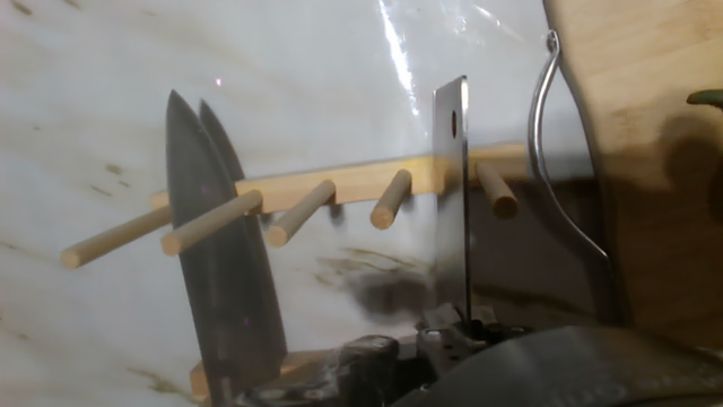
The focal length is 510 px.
Query: How far into the scene is pixel <524, 124>, counting from the camera (centimetres)? Use a full sentence.
Result: The camera is separated from pixel <524, 124> by 27.7 centimeters.
Query: Pixel <699, 159> — depth (centimetres)? Use a full sentence.
Result: The range from the camera to pixel <699, 159> is 25.2 centimeters.
Query: Estimate depth: pixel <181, 98>. Report lengths in centimetres. Use a full sentence.
Result: The estimated depth of pixel <181, 98> from the camera is 26.7 centimeters.
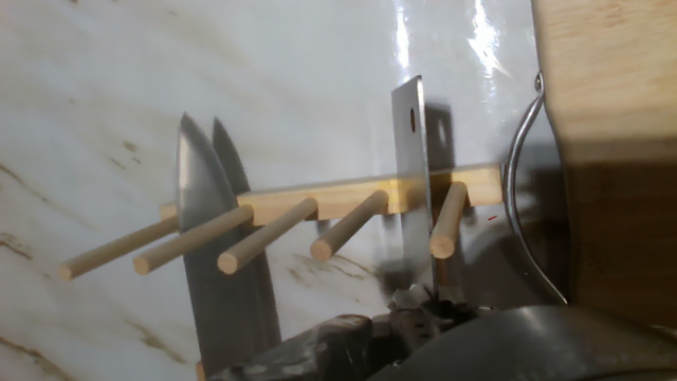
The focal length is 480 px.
Query: How far into the scene is pixel <636, 50>, counting from the camera (centimetres)? Use a full sentence.
Result: The camera is separated from pixel <636, 50> by 21.6 centimeters.
Query: Pixel <333, 273> — depth (centimetres)? Use a full sentence.
Result: The range from the camera to pixel <333, 273> is 30.2 centimeters.
Query: Estimate depth: pixel <582, 141>. Report lengths in centimetres. Use a full sentence.
Result: The estimated depth of pixel <582, 141> from the camera is 23.0 centimeters.
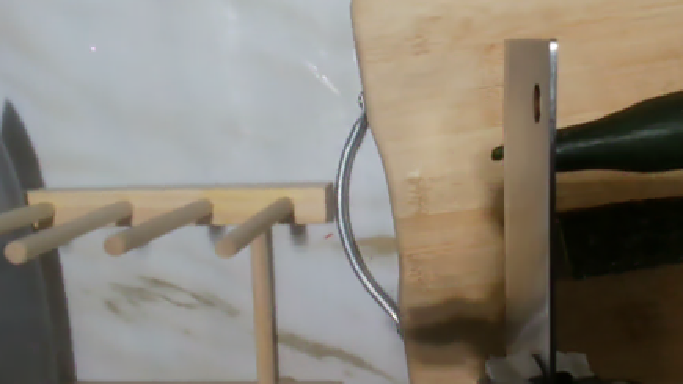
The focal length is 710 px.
Query: How far into the scene is pixel <429, 281>, counting from the camera (centimetres)? Use a full sentence.
Result: The camera is separated from pixel <429, 281> by 36.5 centimeters.
Query: Pixel <668, 163> — depth (centimetres)? Use a full sentence.
Result: The range from the camera to pixel <668, 163> is 31.9 centimeters.
Query: Estimate depth: pixel <636, 350>. Report lengths in centimetres. Use a full sentence.
Result: The estimated depth of pixel <636, 350> from the camera is 35.3 centimeters.
